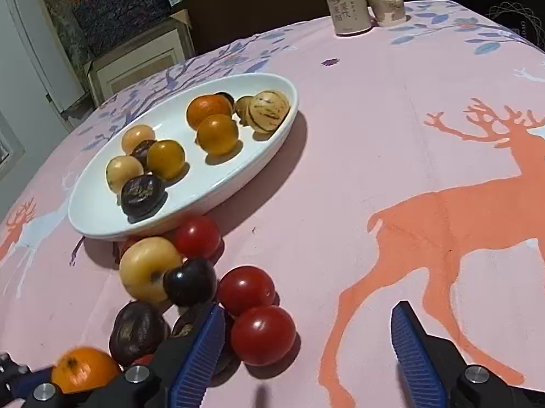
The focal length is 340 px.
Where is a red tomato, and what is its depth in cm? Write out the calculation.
Location: (262, 334)
Opposite edges: (257, 306), (269, 365)
Span in pixels = √((269 − 257)² + (365 − 306)²) = 60 px
Actual span ≈ 2.8 cm
Distance = focal length × actual span / span in pixels = 340 × 2.8 / 60 = 15.9 cm
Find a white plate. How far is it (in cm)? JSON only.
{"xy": [97, 216], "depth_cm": 28.6}
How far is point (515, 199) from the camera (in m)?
0.18
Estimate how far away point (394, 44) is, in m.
0.42
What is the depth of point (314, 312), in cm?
17.2
